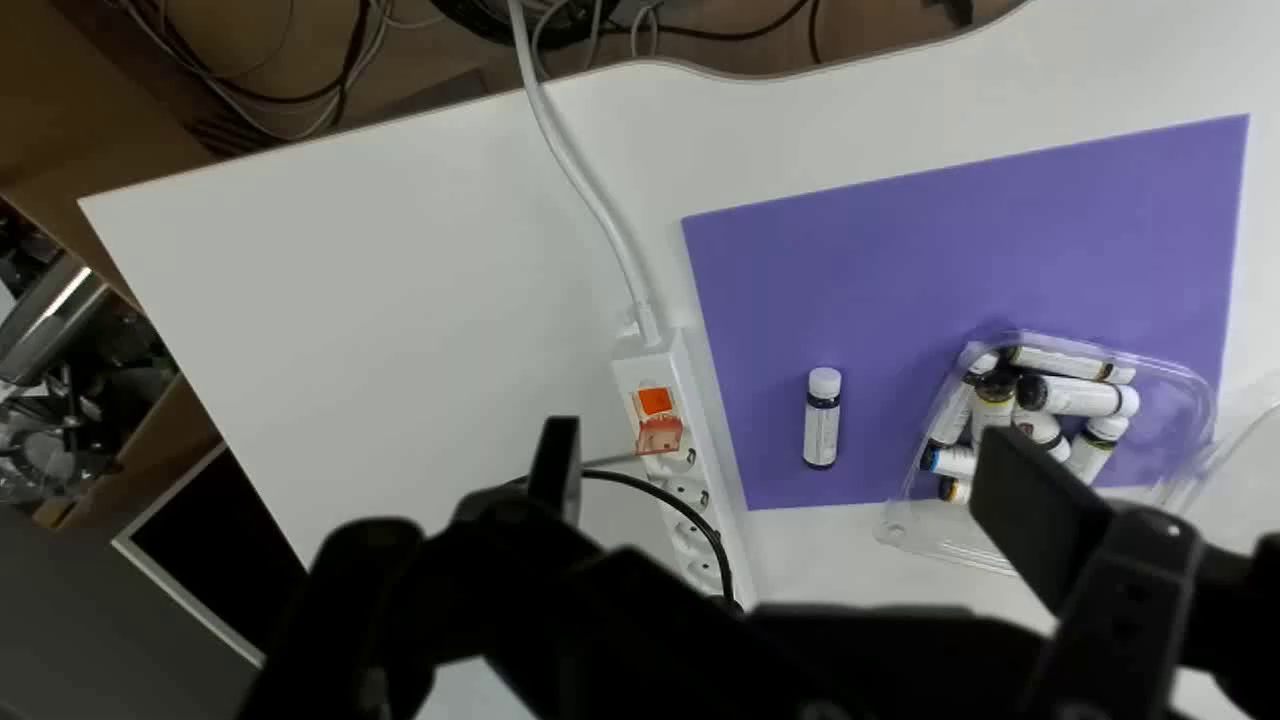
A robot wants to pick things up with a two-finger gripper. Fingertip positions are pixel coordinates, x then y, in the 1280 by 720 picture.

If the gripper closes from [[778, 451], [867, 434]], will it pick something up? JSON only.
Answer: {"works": true}

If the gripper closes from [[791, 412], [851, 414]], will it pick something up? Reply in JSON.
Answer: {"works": true}

